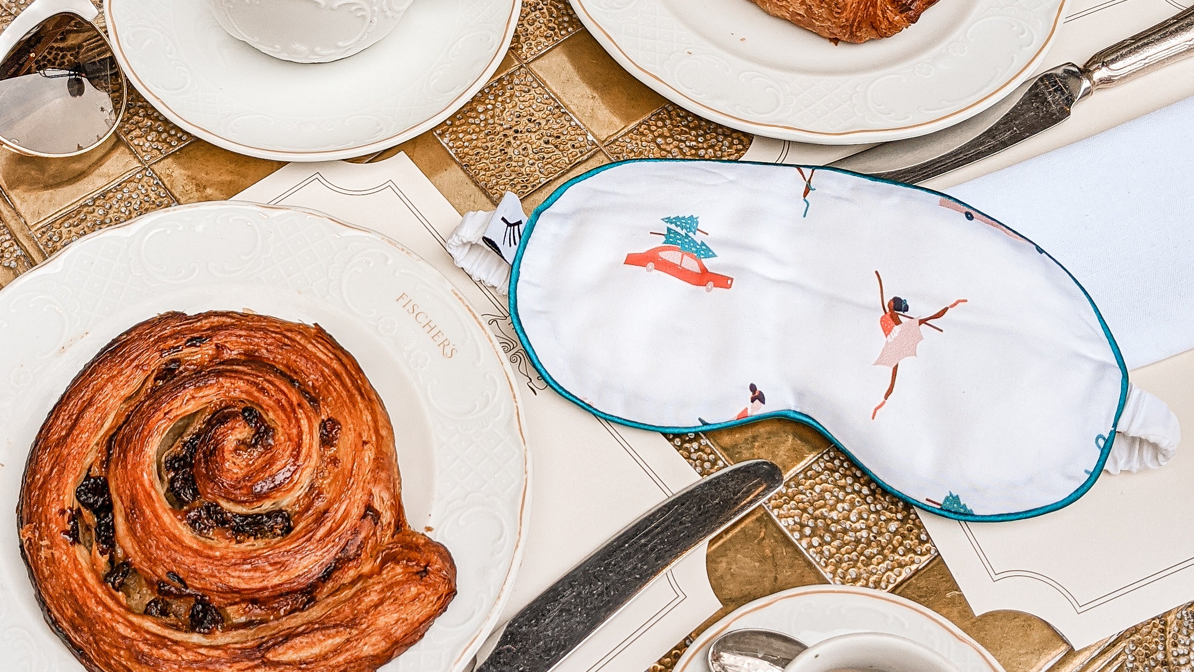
**Question:** Okay, and how long is the sleep eye mask located at x=825, y=326? Reply in plain English.
**Answer:** At its longest, the sleep eye mask located at x=825, y=326 measures roughly 20.2 cm.

